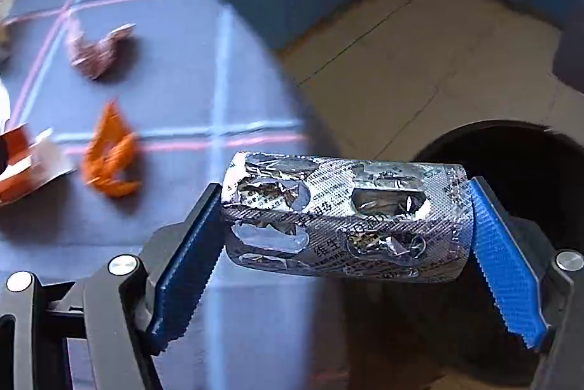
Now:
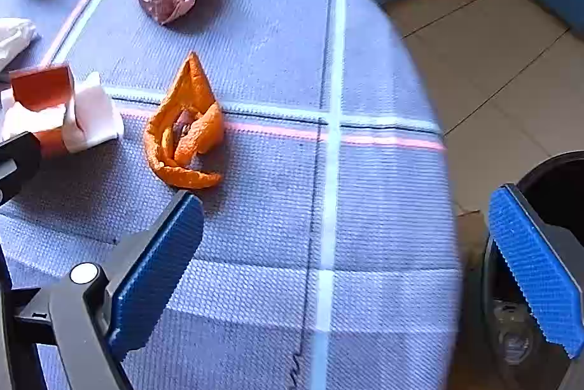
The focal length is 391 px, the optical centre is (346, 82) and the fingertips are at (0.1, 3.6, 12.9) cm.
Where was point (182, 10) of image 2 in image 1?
[105, 66]
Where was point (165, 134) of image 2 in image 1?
[97, 161]
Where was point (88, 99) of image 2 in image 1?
[43, 148]
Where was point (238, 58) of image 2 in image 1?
[148, 96]
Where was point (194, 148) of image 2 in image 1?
[114, 167]
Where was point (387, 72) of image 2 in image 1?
[258, 87]
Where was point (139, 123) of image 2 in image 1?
[80, 158]
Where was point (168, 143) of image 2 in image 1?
[98, 167]
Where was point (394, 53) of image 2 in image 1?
[265, 70]
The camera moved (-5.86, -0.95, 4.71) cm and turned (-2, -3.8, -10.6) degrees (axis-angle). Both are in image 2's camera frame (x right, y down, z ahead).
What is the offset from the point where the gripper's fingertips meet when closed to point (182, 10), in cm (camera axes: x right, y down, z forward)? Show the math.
Same point in image 1: (105, 66)
Lens distortion: too large to triangulate
Depth by eye ≈ 20.1 cm
Right of the camera ≈ -9.1 cm
Down from the camera ≈ -4.0 cm
From the fingertips = (right, down, depth) − fingertips = (-9.1, -4.0, 20.1) − (0.1, 3.6, 12.9) = (-9.2, -7.6, 7.2) cm
Between the fingers? no
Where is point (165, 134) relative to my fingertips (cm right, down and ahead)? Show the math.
Same point in image 1: (97, 161)
Lens distortion: too large to triangulate
Depth by eye ≈ 15.3 cm
Right of the camera ≈ -7.7 cm
Down from the camera ≈ 2.2 cm
From the fingertips = (right, down, depth) − fingertips = (-7.7, 2.2, 15.3) − (0.1, 3.6, 12.9) = (-7.8, -1.4, 2.4) cm
Between the fingers? no
